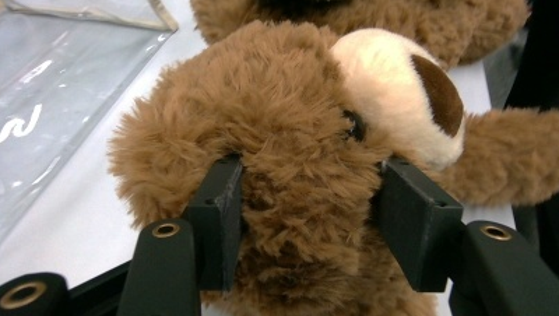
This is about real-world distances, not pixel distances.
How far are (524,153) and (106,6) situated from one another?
15.55 inches

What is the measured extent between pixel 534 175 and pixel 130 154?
17.3 cm

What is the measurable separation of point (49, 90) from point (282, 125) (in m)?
0.269

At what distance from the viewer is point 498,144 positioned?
145 millimetres

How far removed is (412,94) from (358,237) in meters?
0.045

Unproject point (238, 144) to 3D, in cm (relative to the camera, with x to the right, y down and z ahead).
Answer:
(-1.2, -0.4, 9.1)

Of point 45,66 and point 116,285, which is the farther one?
point 45,66

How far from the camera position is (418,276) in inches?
2.86

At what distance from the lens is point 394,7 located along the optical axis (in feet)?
0.577

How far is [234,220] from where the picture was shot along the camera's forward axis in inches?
3.06

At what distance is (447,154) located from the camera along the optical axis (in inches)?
3.81

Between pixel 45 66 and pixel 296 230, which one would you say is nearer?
pixel 296 230

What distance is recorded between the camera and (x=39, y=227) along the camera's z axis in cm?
19.3

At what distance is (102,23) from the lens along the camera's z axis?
12.42 inches

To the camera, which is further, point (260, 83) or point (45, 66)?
point (45, 66)

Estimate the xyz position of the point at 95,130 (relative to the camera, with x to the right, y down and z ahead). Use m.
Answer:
(-0.142, -0.021, 0.235)

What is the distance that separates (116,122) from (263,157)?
19.7 cm

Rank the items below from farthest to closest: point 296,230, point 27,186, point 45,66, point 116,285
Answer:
point 45,66
point 27,186
point 296,230
point 116,285

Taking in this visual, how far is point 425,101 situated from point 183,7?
313 mm

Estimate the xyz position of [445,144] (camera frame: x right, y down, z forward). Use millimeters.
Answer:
(52, -4, 95)

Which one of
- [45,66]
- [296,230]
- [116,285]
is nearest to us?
[116,285]

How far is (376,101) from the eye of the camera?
0.091 meters

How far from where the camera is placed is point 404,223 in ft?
0.253
